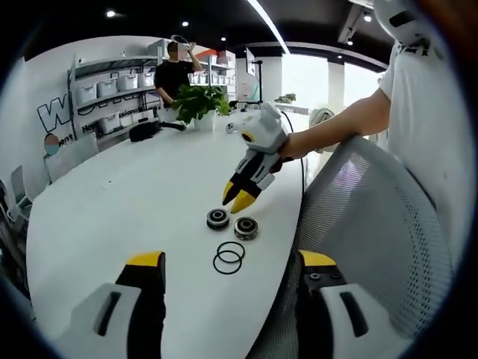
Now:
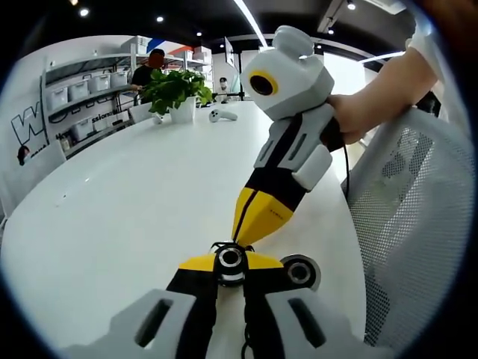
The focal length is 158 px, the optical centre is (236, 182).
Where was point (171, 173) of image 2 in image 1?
[194, 173]
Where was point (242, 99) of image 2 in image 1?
[259, 107]
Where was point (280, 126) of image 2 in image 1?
[251, 152]
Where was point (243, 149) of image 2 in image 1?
hidden
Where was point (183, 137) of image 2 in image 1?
[203, 146]
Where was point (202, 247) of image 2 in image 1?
[206, 211]
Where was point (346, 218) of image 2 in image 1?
[295, 209]
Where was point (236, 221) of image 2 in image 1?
[224, 197]
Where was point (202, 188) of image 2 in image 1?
[212, 183]
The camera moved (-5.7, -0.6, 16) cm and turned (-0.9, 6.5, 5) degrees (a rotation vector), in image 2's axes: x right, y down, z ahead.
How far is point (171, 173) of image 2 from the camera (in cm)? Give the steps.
In image 1: (194, 173)
Lens distortion: small
Without the rotation = (194, 173) rotated by (0.9, -6.5, -5) degrees = (173, 175)
Parallax in x = 173 - 171 = 2 px, too small to triangulate
Depth ≈ 28.5 cm
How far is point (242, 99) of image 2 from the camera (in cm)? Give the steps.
In image 1: (259, 107)
Lens distortion: too large to triangulate
Depth ≈ 191.3 cm
